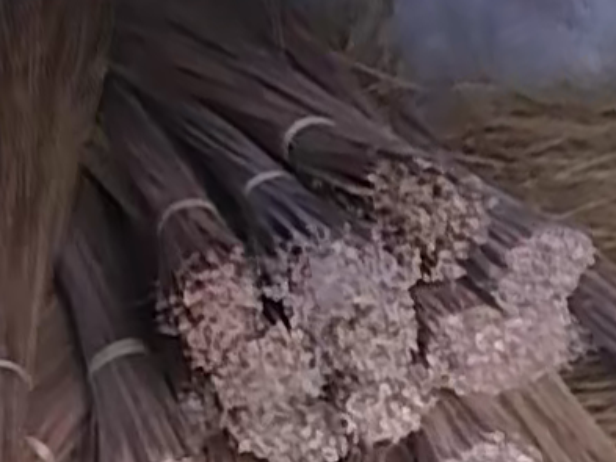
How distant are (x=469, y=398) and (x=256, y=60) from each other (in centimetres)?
34.2

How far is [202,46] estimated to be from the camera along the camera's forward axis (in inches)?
38.11

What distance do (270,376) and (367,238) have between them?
0.101 m

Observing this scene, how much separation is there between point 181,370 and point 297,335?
10.8 centimetres

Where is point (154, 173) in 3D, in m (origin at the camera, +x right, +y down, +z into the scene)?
(-0.118, -0.044, 0.874)

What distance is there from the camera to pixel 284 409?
2.277 feet

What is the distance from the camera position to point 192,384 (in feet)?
2.417

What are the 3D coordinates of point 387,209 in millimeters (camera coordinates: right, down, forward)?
(46, -12, 651)

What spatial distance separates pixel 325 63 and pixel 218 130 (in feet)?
0.513

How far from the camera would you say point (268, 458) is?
2.332 feet

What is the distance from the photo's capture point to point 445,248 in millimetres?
663

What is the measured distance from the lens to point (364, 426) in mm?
685

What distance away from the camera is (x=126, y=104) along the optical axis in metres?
0.981

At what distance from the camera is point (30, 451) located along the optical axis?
2.458 ft

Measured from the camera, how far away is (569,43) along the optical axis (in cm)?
123.9

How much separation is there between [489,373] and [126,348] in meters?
0.250

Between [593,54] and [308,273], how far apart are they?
0.708 meters

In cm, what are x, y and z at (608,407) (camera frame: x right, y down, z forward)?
(21.1, 12.4, 77.9)
